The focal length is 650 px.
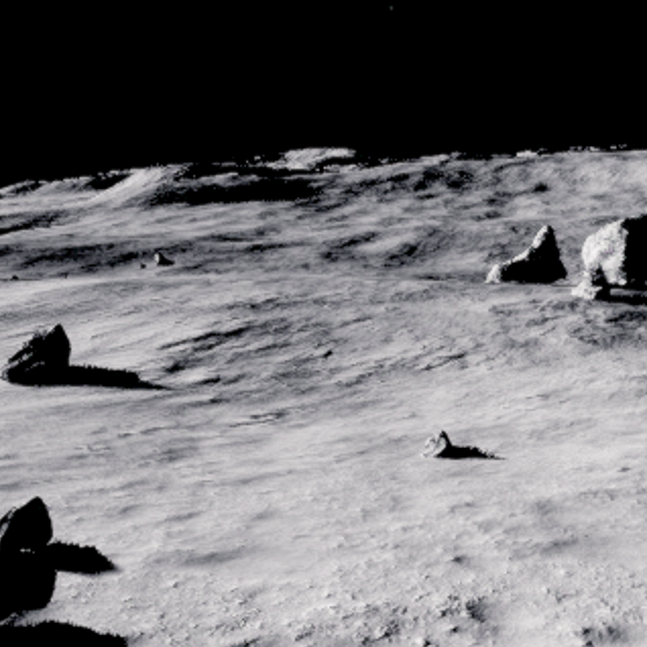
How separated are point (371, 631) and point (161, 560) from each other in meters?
2.87

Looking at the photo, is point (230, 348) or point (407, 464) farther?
point (230, 348)

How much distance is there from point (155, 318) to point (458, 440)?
29149mm

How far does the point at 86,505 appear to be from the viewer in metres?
10.7

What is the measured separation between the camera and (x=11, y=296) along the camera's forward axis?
195 feet

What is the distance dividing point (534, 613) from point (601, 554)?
209cm

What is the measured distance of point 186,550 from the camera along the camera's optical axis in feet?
27.6

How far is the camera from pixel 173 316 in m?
41.8

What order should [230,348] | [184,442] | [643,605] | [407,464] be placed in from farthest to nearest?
[230,348], [184,442], [407,464], [643,605]

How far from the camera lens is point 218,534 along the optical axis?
9185 millimetres

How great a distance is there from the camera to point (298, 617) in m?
6.55

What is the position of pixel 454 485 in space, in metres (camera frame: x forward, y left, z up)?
(11.77, -2.15, -2.59)

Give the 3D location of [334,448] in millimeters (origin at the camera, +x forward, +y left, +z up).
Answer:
(15711, -193, -2721)

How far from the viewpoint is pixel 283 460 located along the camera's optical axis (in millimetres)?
14455

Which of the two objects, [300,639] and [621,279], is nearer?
[300,639]

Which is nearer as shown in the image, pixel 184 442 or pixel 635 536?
pixel 635 536

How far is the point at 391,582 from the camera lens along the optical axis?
741 cm

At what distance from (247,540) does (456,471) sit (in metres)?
5.25

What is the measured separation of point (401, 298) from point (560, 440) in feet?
99.6

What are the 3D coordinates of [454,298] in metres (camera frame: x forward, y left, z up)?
(45.19, -8.77, 2.01)

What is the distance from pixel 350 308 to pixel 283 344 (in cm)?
1048

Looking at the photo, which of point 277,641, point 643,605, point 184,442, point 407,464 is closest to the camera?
point 277,641

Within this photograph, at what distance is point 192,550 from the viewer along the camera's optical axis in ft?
27.7
